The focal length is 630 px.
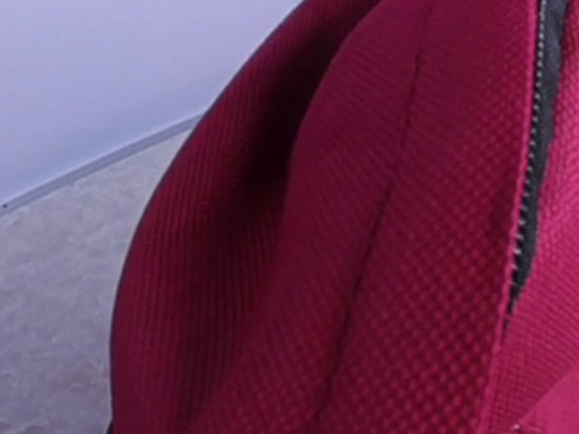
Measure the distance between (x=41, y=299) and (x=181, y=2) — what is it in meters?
0.389

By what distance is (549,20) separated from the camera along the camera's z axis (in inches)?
2.92

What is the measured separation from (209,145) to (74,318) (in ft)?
1.345

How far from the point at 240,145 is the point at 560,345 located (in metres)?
0.055

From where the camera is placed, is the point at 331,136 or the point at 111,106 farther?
the point at 111,106

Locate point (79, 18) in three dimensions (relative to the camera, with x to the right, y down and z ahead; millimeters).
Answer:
(-202, -198, 577)

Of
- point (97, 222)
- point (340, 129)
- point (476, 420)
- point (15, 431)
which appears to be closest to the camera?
point (476, 420)

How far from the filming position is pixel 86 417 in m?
0.392

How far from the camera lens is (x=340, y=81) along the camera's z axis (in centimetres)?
8.6

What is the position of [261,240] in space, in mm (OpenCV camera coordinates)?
(-4, 3, 93)

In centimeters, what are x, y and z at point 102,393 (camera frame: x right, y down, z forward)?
(-12.8, 12.2, 41.2)

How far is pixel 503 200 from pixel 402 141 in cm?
1.5

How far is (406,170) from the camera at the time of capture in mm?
71

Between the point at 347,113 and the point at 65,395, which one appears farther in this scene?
the point at 65,395

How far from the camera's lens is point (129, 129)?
715mm

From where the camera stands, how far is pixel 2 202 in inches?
23.27

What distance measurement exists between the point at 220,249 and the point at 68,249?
1.573ft

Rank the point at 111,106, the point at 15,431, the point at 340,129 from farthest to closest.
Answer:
the point at 111,106
the point at 15,431
the point at 340,129

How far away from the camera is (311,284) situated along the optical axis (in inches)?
2.87

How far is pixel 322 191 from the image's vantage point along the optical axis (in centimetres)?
7.9

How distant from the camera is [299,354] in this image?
6.9 centimetres

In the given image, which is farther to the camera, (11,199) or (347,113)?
(11,199)

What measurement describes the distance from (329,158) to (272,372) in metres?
0.028
